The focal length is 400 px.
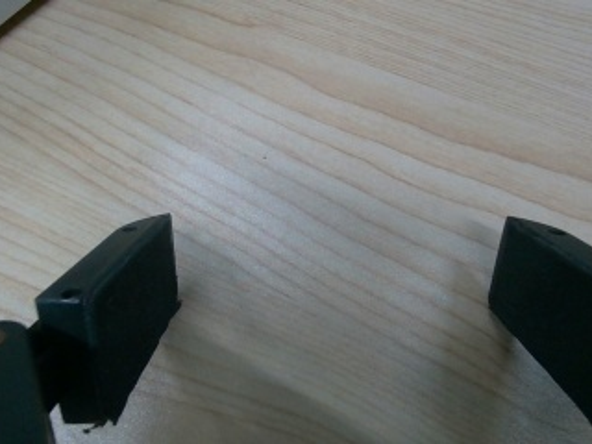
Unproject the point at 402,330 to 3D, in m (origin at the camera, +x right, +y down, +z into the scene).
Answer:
(0.026, 0.026, 0.097)

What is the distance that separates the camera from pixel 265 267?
0.105 meters

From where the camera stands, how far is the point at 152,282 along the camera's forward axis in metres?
0.080

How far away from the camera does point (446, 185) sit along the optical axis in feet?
0.381

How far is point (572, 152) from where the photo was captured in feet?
0.398

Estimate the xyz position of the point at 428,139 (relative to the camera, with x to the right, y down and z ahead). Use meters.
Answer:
(0.041, -0.025, 0.124)

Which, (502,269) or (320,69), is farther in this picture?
(320,69)

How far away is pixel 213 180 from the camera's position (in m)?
0.117

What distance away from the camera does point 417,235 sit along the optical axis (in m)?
0.109

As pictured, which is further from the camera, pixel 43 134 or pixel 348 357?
pixel 43 134

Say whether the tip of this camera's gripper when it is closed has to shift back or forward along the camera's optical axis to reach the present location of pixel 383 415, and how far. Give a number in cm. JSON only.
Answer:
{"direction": "back", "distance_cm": 2.4}

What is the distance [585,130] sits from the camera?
0.125 m

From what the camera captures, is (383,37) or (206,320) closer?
(206,320)

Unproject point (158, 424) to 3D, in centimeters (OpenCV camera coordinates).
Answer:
(-3.0, 4.5, 8.8)

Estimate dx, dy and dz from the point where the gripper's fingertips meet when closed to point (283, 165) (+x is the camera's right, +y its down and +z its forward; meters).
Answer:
(-0.012, -0.025, 0.007)

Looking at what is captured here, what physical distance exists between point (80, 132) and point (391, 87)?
102mm

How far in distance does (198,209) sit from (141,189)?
19 mm

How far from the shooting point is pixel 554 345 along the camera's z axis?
70mm

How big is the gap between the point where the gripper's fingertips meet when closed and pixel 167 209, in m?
0.046

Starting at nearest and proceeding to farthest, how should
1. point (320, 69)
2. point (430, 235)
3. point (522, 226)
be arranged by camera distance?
point (522, 226) < point (430, 235) < point (320, 69)

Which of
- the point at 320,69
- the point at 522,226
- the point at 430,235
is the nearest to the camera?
the point at 522,226

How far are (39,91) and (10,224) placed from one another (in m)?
0.051

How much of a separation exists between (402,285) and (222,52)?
0.333ft

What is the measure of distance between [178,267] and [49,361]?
47mm

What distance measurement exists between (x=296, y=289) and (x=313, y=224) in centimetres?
1.9

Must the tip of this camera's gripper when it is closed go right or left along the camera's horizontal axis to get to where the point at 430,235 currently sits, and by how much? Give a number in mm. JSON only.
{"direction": "right", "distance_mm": 28}

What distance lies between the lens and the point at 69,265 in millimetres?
106
